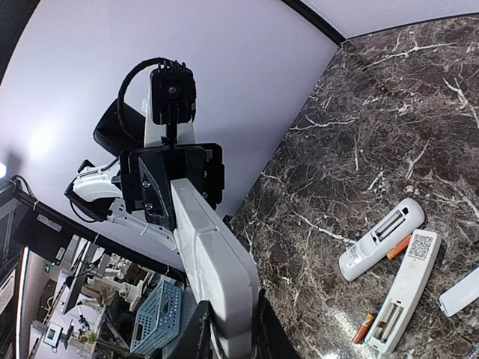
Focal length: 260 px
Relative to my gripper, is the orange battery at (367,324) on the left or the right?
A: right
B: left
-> A
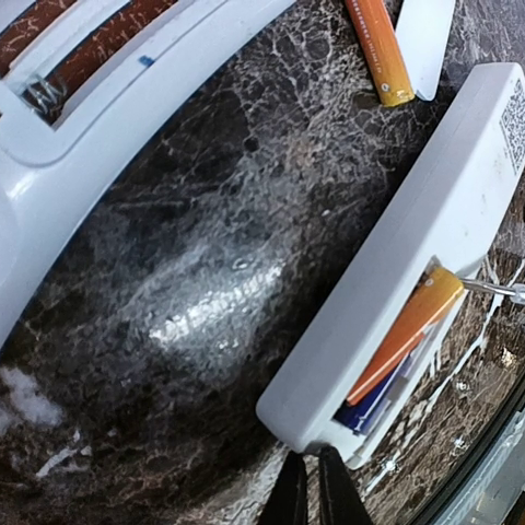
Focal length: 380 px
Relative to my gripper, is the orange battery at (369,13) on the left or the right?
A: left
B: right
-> B
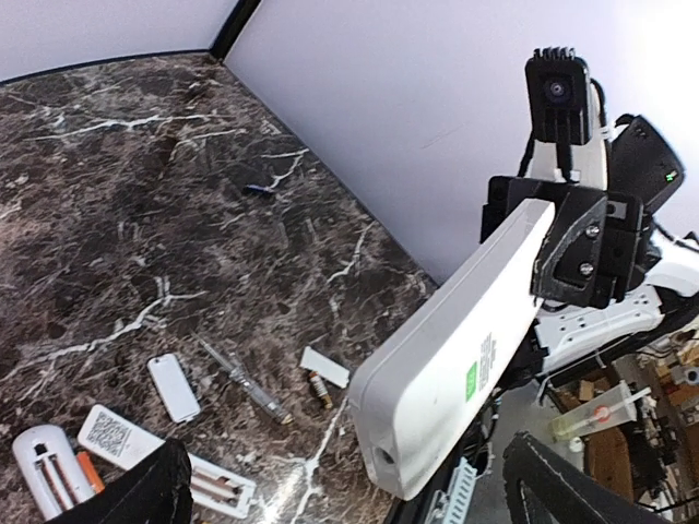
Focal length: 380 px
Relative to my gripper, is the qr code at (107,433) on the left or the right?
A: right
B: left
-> B
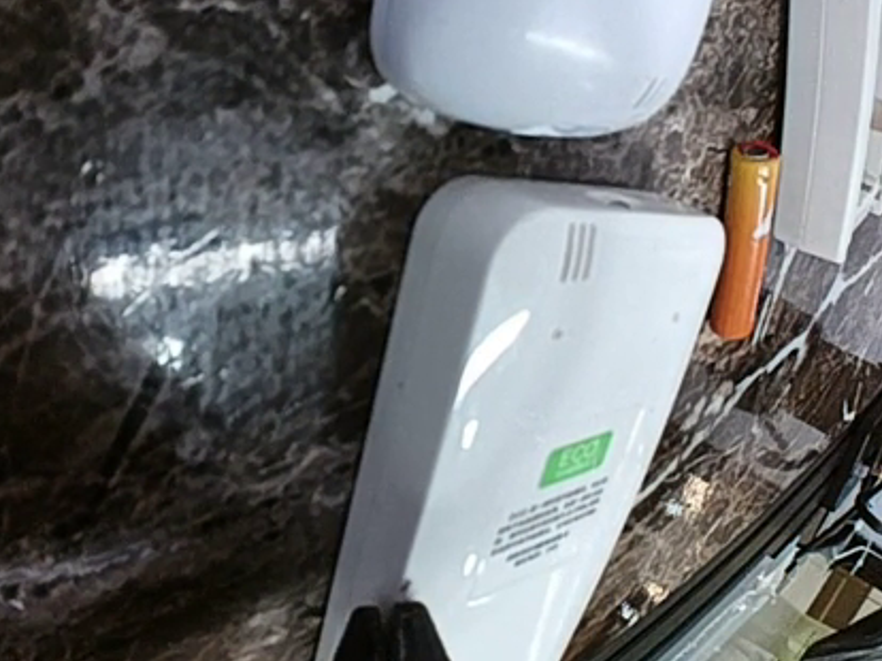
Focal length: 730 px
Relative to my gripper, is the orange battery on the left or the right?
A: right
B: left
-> A
